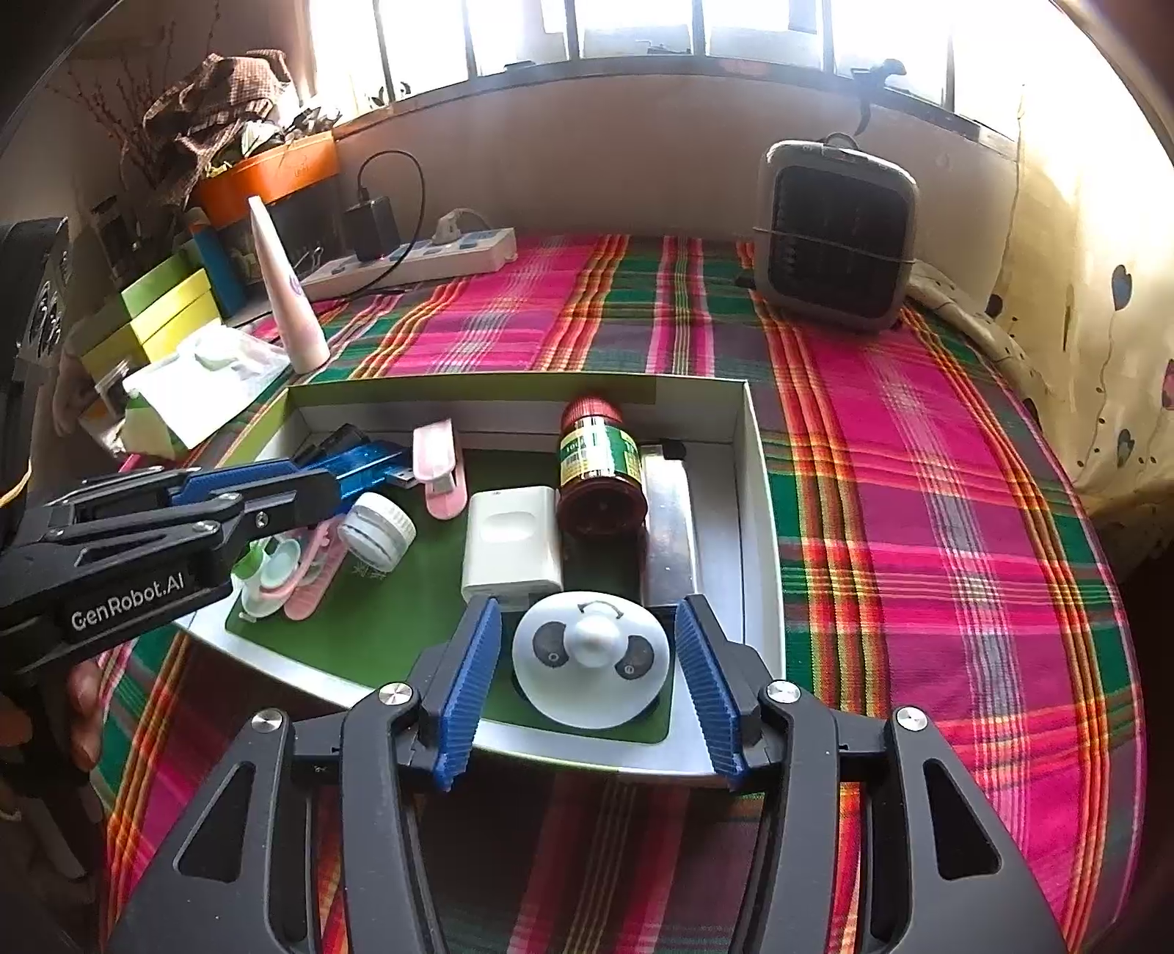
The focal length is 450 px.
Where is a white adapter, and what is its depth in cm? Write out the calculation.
Location: (509, 543)
Endpoints: (503, 489), (514, 611)
Span in pixels = √((514 − 503)² + (611 − 489)²) = 122 px
Real span ≈ 4.3 cm
Depth = focal length × real span ÷ span in pixels = 450 × 4.3 ÷ 122 = 15.9 cm
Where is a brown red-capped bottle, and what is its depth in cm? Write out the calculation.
Location: (599, 470)
Endpoints: (559, 467), (640, 467)
Span in pixels = 640 − 559 = 81 px
Real span ≈ 2.8 cm
Depth = focal length × real span ÷ span in pixels = 450 × 2.8 ÷ 81 = 15.6 cm
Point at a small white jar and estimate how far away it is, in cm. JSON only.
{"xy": [378, 529], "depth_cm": 15.4}
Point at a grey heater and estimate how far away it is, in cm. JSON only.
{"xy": [837, 235], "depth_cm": 23.1}
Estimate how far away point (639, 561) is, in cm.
15.2
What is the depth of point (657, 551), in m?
0.151
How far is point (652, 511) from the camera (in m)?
0.163
